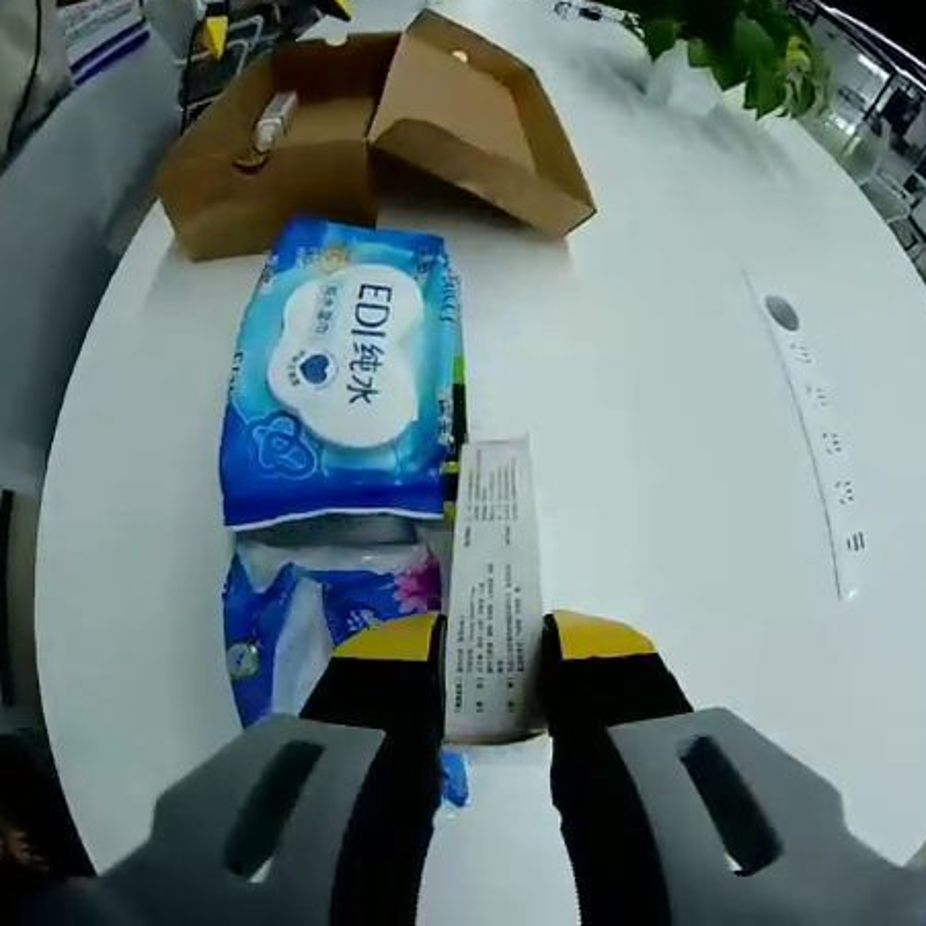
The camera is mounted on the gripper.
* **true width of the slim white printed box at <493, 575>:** 26 millimetres.
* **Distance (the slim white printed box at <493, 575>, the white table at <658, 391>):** 189 millimetres.
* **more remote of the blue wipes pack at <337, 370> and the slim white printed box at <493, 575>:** The blue wipes pack.
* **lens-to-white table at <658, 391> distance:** 266 millimetres.
